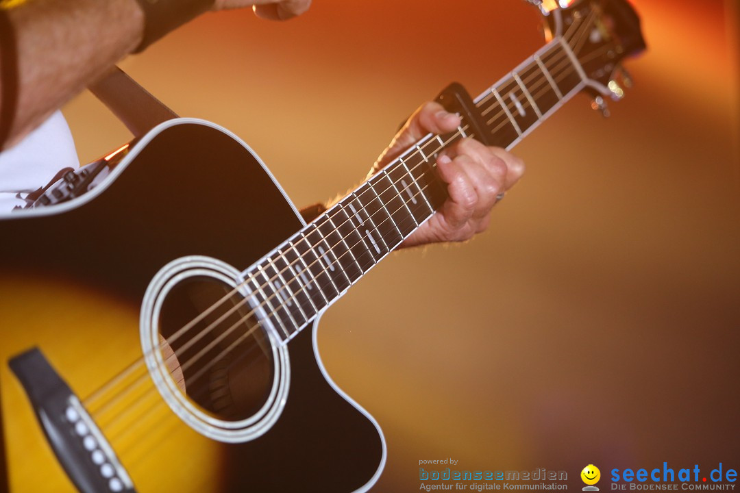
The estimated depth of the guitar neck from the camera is 626 mm.
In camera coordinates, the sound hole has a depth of 531 mm.
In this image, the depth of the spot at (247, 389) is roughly 540 mm.
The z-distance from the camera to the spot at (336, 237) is 580 mm.
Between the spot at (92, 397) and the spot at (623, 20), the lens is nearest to the spot at (92, 397).
